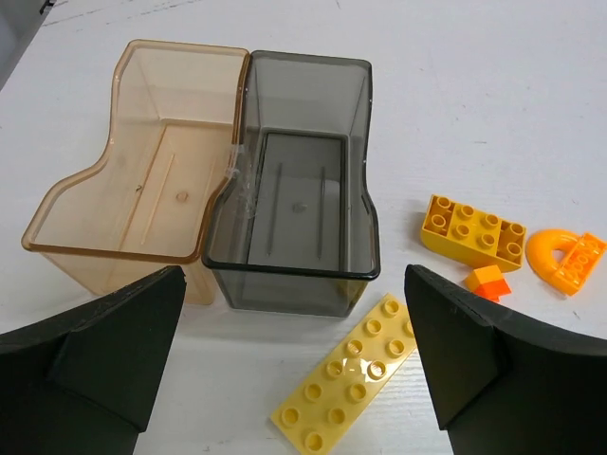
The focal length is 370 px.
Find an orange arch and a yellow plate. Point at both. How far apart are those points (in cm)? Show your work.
Orange arch: at (566, 259), depth ≈ 23.8 cm
Yellow plate: at (353, 374), depth ≈ 19.3 cm
Offset in the image plane ≈ 15.5 cm
Depth offset = 23.8 - 19.3 = 4.5 cm
Straight-line distance = √(offset in the image plane² + depth offset²) = √(15.5² + 4.5²) = 16.1 cm
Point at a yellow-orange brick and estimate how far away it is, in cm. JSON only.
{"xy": [472, 230], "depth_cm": 23.3}
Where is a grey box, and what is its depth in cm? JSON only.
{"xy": [299, 194], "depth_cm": 26.2}
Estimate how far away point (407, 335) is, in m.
0.206
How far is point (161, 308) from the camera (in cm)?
12.9
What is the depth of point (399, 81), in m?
0.336
